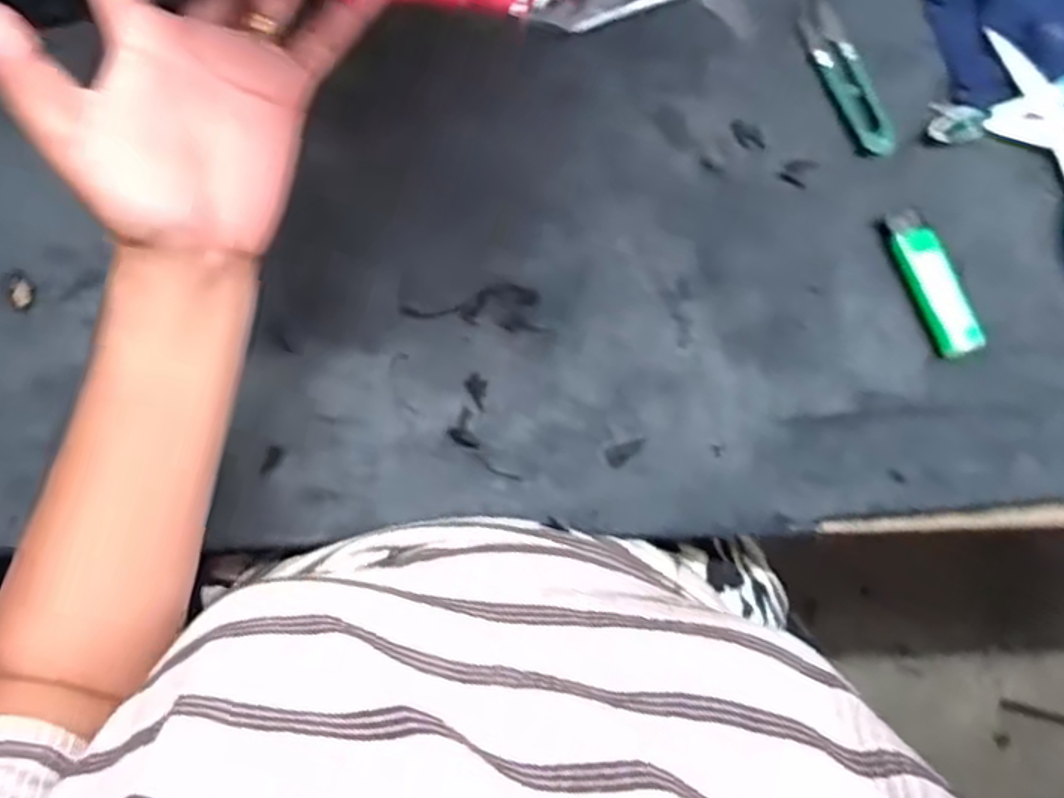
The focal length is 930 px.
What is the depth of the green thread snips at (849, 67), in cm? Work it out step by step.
Edges: (805, 3), (887, 156)
True size ≈ 9.8 cm
Apparent size = √((887 − 805)² + (156 − 3)²) = 174 px
Distance = focal length × true size ÷ apparent size = 930 × 9.8 ÷ 174 = 52.4 cm
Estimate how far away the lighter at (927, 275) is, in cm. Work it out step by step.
Edges: (899, 212), (966, 355)
True size ≈ 8.4 cm
Apparent size = √((966 − 899)² + (355 − 212)²) = 158 px
Distance = focal length × true size ÷ apparent size = 930 × 8.4 ÷ 158 = 49.4 cm
